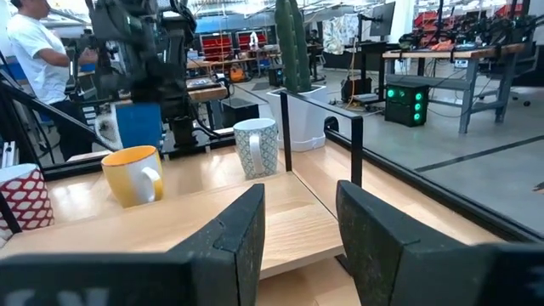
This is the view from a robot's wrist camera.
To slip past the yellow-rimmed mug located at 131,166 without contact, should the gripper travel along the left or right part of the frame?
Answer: right
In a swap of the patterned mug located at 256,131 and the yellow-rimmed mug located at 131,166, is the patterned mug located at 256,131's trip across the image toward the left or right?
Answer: left
